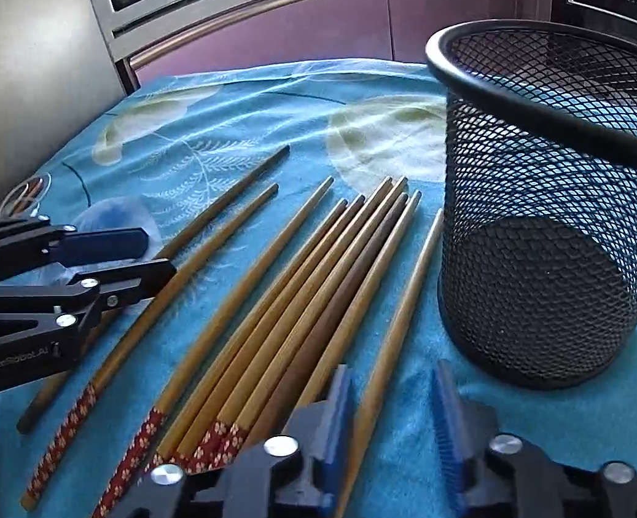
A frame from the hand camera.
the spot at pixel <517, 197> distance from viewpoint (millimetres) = 73
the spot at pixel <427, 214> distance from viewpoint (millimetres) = 175
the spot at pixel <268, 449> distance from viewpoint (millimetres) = 75
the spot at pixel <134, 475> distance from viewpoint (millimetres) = 117
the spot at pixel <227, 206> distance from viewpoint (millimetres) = 214
